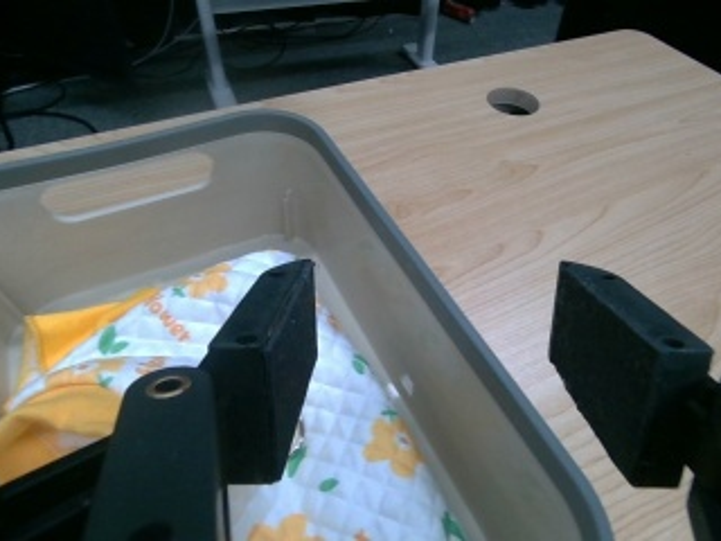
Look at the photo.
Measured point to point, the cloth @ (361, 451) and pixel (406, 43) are 191.1 cm apart.
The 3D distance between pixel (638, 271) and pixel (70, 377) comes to 32.3 cm.
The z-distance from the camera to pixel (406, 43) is 185.6 cm.
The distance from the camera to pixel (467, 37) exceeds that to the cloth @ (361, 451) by 176.3 cm.
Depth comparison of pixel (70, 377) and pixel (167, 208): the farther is pixel (167, 208).
